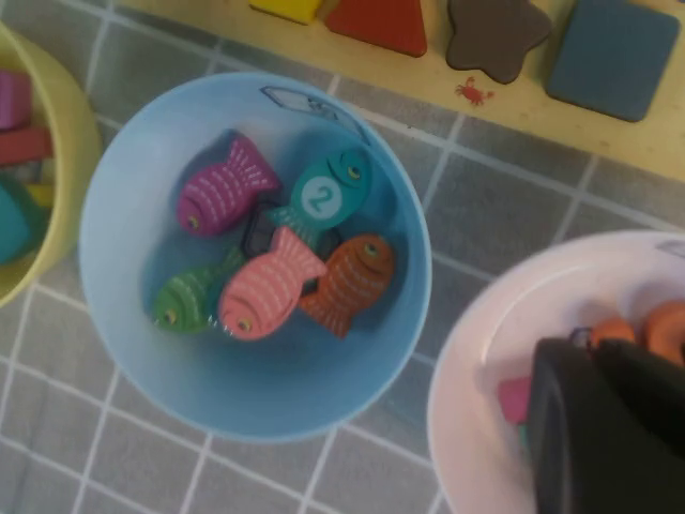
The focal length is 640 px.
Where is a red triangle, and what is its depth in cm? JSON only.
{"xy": [389, 24], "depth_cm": 23.4}
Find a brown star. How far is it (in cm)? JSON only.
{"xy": [496, 31], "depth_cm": 22.5}
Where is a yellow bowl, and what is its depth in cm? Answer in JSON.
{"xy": [60, 104], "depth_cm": 24.0}
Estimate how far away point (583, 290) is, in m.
0.24
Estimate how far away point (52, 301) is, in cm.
29.2
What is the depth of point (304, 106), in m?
0.23
